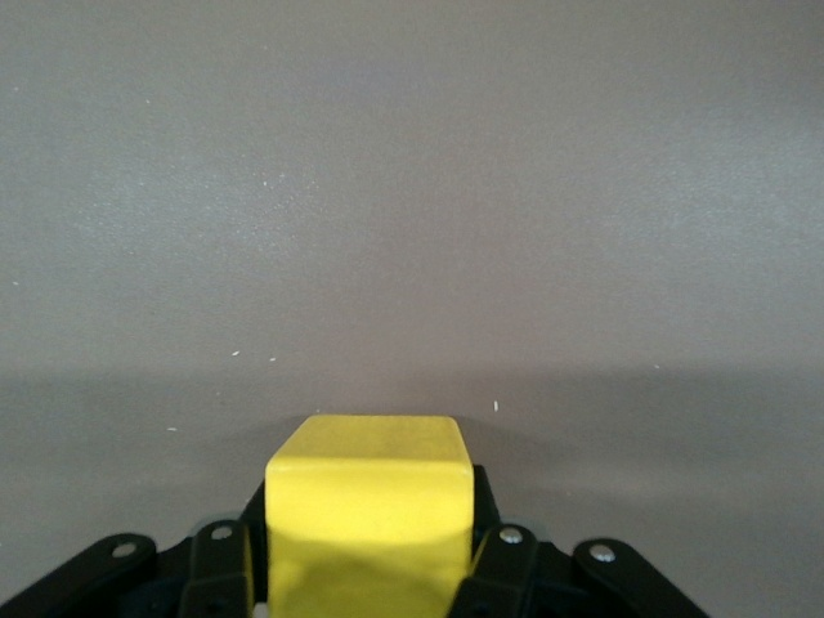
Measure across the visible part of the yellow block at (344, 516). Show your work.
Actual size ≈ 4.9 cm
Opposite edges: (267, 516), (471, 516)
Size in pixels = 471 - 267 = 204 px
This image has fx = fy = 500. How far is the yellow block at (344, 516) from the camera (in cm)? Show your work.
Depth = focal length × actual size / size in pixels = 500 × 4.9 / 204 = 12.0 cm
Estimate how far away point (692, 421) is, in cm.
16.5
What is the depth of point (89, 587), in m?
0.097
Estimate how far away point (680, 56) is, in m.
0.162
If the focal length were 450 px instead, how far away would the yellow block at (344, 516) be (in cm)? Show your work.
Depth = focal length × actual size / size in pixels = 450 × 4.9 / 204 = 10.8 cm
